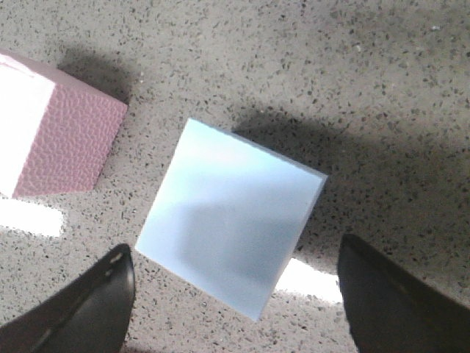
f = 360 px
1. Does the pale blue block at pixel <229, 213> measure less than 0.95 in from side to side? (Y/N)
N
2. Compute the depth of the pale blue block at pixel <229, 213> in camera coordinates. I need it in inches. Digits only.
5.5
